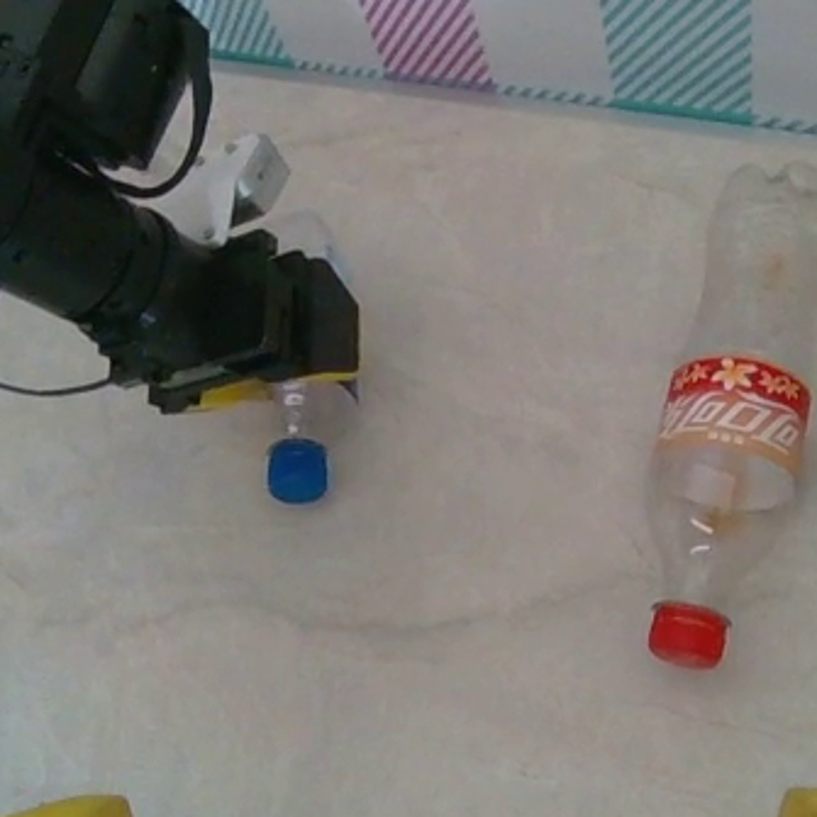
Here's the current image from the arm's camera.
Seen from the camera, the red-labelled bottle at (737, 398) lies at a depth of 40 cm.
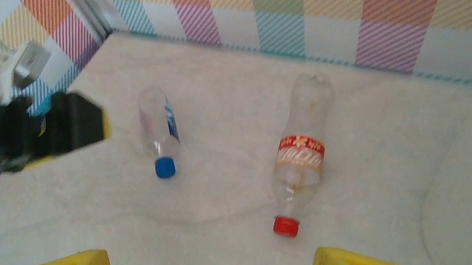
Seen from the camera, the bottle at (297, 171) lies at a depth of 41 cm.
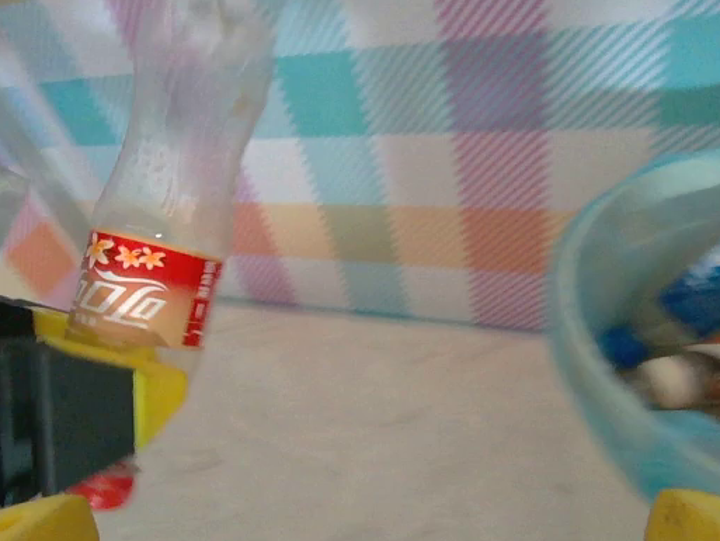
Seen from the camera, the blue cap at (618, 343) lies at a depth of 40 cm.
